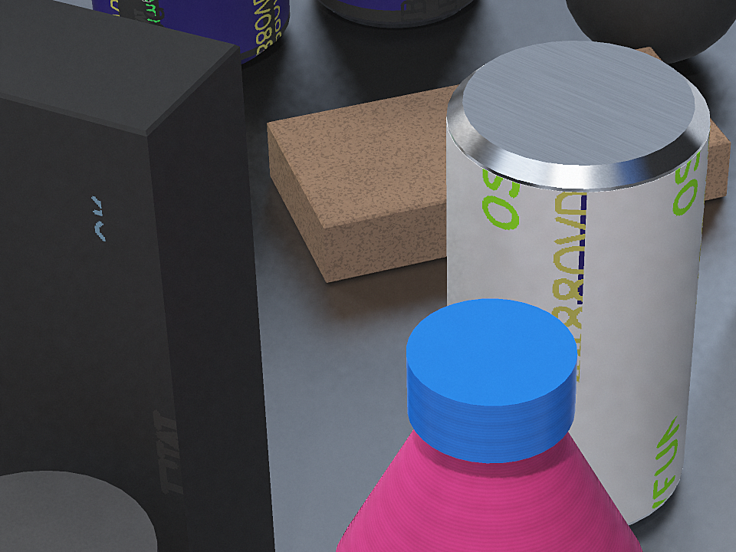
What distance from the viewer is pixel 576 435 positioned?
580 millimetres

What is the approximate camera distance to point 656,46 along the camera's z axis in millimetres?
771

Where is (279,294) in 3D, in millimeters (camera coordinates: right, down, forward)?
(-28, 6, 698)

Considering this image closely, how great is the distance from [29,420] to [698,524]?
0.636ft

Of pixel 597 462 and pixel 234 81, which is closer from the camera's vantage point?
pixel 234 81

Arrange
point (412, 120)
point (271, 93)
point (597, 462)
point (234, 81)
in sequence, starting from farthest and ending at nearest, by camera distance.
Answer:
point (271, 93) > point (412, 120) > point (597, 462) > point (234, 81)

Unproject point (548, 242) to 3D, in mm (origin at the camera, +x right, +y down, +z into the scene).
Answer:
(44, -8, 545)

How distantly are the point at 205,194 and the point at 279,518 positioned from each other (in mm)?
158

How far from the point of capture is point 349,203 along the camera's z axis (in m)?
0.697

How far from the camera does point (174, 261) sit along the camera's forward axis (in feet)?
1.569

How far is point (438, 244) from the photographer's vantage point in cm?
70.7

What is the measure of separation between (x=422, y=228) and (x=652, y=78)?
0.494 ft

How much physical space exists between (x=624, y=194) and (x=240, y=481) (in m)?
0.116

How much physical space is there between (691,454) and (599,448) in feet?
0.192

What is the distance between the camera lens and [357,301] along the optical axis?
0.694 m

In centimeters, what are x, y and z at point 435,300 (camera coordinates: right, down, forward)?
(2.1, 0.8, 69.3)

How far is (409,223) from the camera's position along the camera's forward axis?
69.8 cm

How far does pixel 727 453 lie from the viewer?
63.3 cm

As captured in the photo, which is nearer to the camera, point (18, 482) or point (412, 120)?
point (18, 482)

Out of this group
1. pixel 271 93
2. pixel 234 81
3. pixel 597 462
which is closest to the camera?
pixel 234 81

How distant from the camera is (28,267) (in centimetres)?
49.2

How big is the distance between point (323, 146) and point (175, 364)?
24.2 cm

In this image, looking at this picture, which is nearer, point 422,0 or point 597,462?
point 597,462
